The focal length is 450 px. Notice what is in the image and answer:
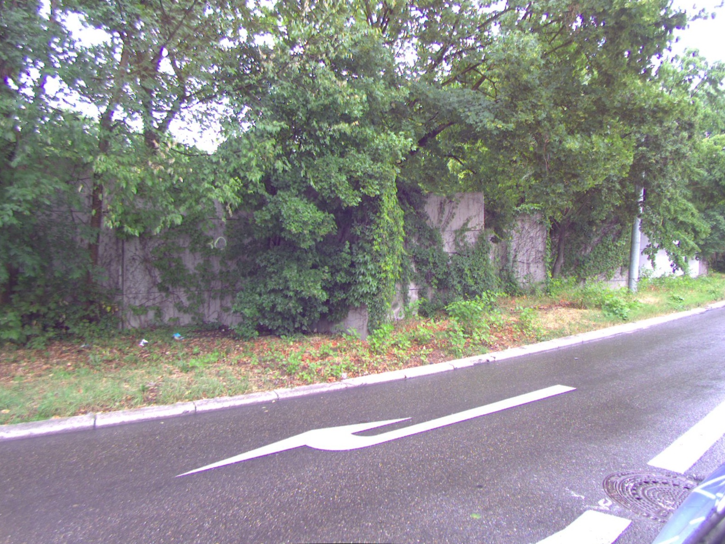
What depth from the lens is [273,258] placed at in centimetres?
823

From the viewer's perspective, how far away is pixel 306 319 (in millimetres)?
8167

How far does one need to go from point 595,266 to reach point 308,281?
52.0 feet

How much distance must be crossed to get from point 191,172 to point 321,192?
192 centimetres

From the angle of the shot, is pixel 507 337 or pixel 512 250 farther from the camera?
pixel 512 250

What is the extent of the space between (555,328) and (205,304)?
7588mm

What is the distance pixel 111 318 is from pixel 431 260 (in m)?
7.31

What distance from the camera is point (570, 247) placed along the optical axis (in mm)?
19411

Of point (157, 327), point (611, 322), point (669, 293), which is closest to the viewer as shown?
point (157, 327)

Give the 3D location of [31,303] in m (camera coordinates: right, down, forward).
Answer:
(-5.56, 0.52, 7.37)

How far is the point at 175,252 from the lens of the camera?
920 centimetres

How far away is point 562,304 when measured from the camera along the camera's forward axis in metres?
13.3

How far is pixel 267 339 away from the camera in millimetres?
7415

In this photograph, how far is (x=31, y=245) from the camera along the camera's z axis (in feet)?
24.2

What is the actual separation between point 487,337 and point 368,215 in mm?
3120

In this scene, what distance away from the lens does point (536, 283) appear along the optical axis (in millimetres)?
15573

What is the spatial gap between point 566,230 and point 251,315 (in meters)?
14.5

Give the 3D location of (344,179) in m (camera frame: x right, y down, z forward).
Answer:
(-0.29, -1.37, 6.91)

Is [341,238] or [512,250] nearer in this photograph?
[341,238]

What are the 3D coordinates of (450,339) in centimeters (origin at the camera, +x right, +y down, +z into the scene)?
(158, 117, 817)

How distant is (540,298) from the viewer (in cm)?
1454

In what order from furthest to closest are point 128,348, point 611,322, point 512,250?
point 512,250, point 611,322, point 128,348
